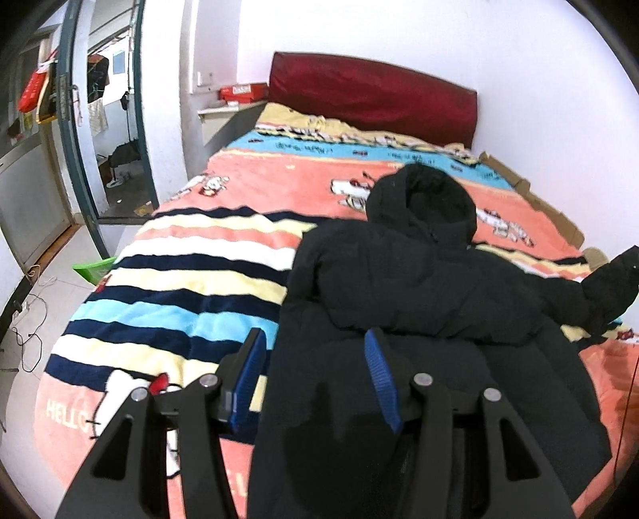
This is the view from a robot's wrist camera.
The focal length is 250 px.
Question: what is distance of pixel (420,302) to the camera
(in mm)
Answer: 272

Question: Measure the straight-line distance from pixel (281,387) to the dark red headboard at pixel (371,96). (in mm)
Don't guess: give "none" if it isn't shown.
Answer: 1642

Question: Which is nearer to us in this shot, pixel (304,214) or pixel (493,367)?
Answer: pixel (493,367)

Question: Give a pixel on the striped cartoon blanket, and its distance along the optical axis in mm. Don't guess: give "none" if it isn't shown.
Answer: (191,287), 353 millimetres

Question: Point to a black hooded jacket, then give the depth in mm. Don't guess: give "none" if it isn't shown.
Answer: (419,279), 297 millimetres

